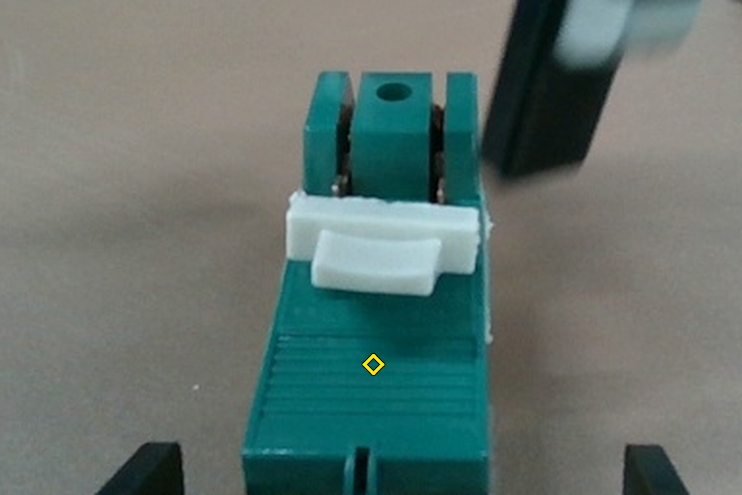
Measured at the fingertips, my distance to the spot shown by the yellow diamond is 4 centimeters.
